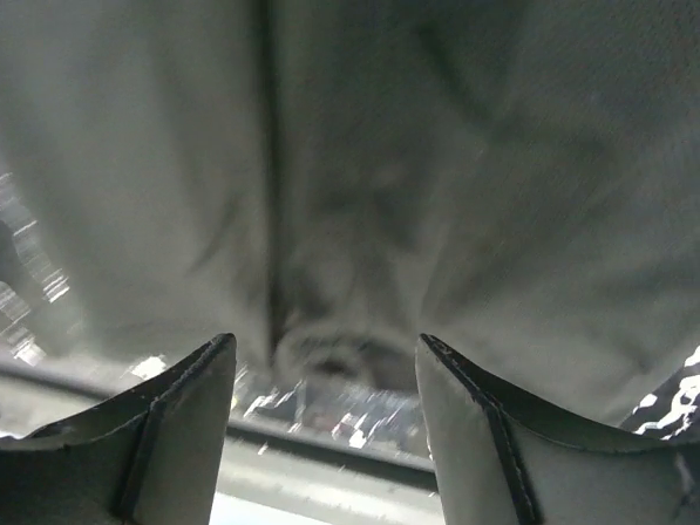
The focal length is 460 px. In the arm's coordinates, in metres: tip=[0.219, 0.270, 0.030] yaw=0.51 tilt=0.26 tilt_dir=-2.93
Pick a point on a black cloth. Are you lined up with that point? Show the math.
Black cloth: pixel (360, 176)
Spot straight below the gripper: (341, 292)
Offset right in the picture ~ 0.006 m
Offset up in the picture ~ 0.049 m
Picture right, in the arm's axes = (cos(yaw), sin(yaw)) = (cos(0.51), sin(0.51)) = (0.873, 0.488)
Picture up, in the arm's axes = (-sin(yaw), cos(yaw)) = (-0.488, 0.873)
Move = offset right * picture right + offset up * picture up = 0.006 * (0.873, 0.488) + 0.049 * (-0.488, 0.873) = (-0.019, 0.046) m
New position = tip + move = (0.219, 0.270) + (-0.019, 0.046) = (0.200, 0.316) m
Distance to move = sqrt((-0.019)**2 + 0.046**2) = 0.050 m
Lined up (within 0.02 m)? 0.050 >= 0.02, so no
